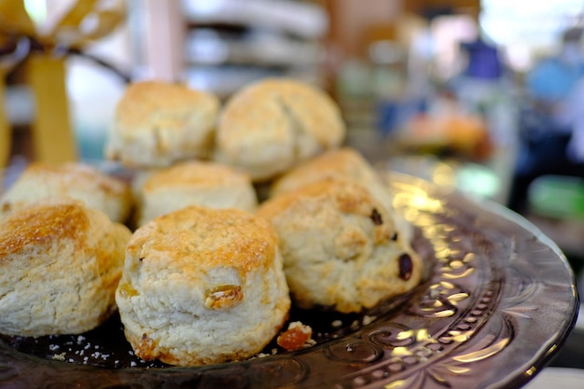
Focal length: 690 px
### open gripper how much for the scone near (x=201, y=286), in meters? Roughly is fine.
0.07

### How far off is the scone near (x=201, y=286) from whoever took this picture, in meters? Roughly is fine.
0.26

